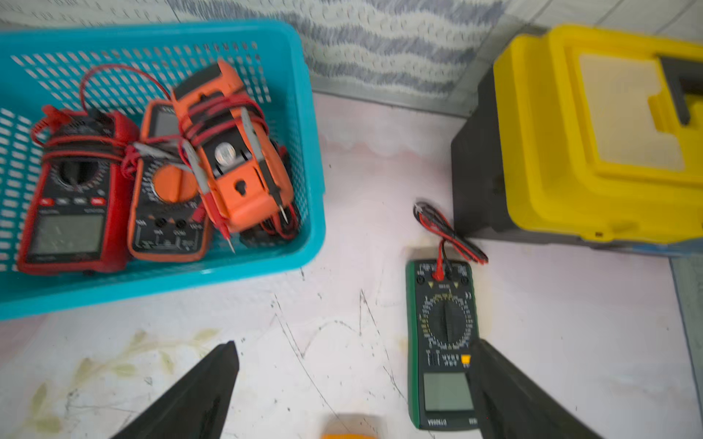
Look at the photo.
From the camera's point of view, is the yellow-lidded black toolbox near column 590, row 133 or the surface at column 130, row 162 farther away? surface at column 130, row 162
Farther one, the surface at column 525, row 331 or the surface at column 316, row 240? surface at column 525, row 331
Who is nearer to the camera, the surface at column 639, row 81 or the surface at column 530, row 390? surface at column 530, row 390
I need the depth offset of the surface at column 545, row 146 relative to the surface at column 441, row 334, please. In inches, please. -3.7
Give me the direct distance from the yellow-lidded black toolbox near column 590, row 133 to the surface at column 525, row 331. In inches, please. 9.7
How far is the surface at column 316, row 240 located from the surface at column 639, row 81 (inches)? 11.4
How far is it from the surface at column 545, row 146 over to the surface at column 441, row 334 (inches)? 8.2
